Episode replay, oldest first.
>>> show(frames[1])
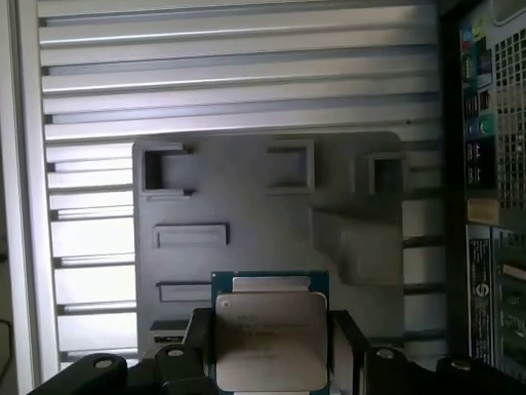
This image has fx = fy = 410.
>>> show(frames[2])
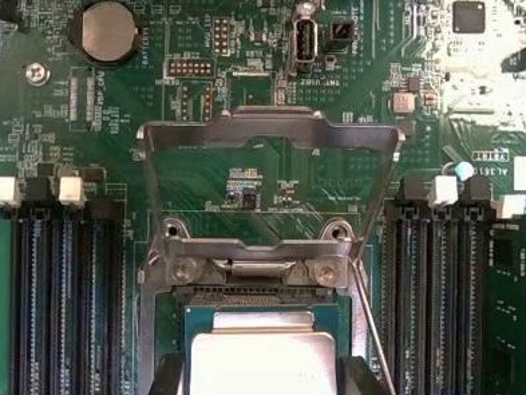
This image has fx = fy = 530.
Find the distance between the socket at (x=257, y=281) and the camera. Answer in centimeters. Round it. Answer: The camera is 17 centimetres from the socket at (x=257, y=281).
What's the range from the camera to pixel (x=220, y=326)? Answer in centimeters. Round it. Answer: Somewhere near 14 centimetres.
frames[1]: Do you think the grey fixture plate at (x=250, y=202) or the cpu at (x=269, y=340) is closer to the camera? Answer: The cpu, I think.
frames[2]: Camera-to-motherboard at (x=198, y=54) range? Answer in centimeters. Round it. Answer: The camera is 18 centimetres from the motherboard at (x=198, y=54).
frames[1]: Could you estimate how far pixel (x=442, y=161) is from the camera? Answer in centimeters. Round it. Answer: About 33 centimetres from the camera.
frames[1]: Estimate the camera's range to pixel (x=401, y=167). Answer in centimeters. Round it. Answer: The camera is 29 centimetres from pixel (x=401, y=167).
